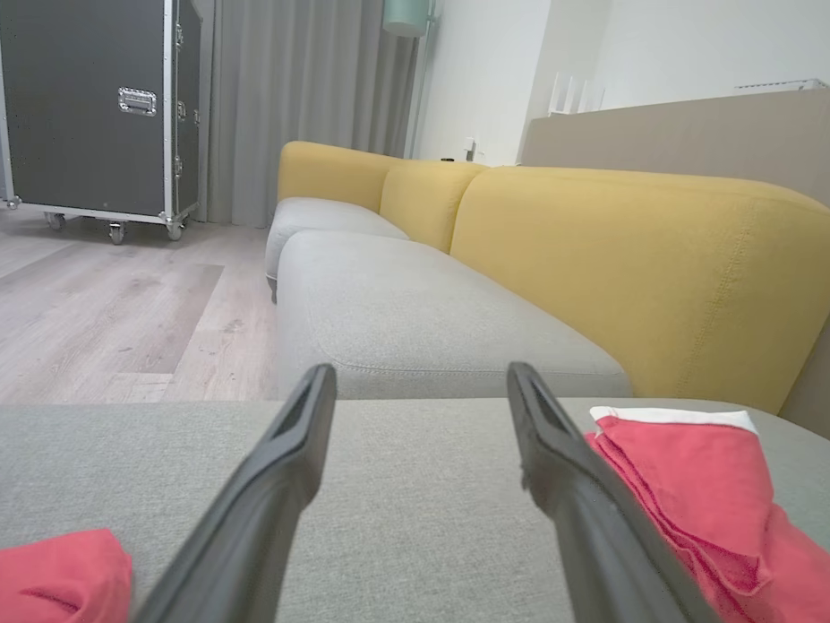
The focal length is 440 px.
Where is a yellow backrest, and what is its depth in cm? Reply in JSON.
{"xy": [682, 265], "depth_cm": 73.2}
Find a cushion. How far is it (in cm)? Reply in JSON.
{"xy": [392, 312], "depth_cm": 72.8}
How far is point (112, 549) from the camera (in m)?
0.201
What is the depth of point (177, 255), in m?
2.196
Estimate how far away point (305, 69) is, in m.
3.081
